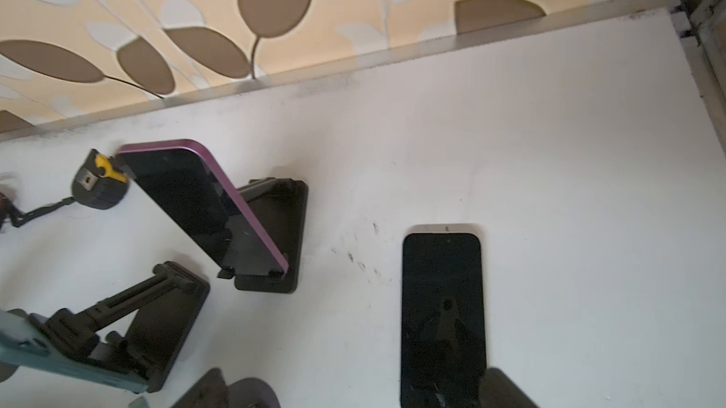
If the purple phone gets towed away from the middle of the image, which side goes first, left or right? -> left
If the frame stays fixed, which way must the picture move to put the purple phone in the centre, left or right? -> right
